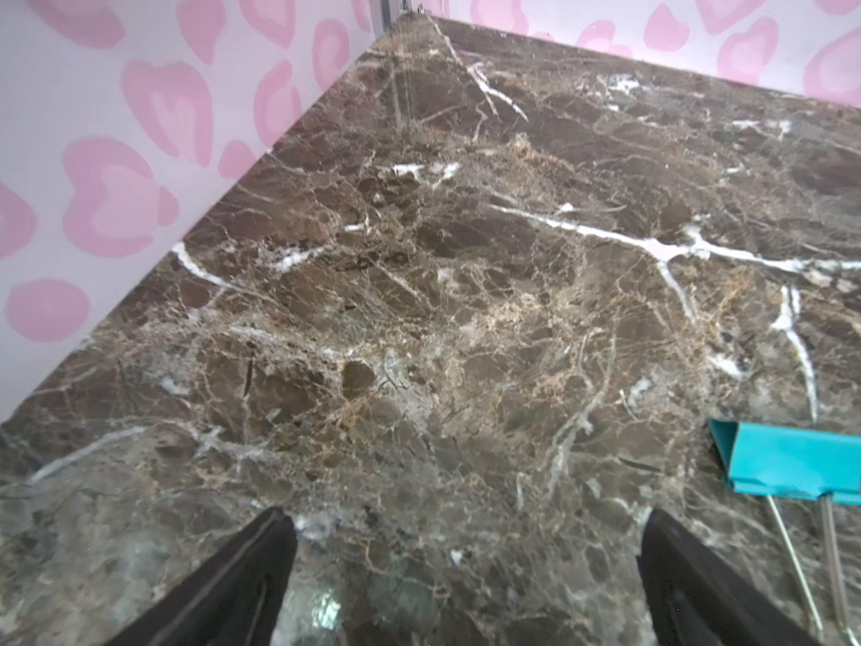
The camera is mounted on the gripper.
**What's the spacing between the jaw tips and the teal clip seen at x=792, y=461? Reply in plain English.**
It measures 13.4 cm.

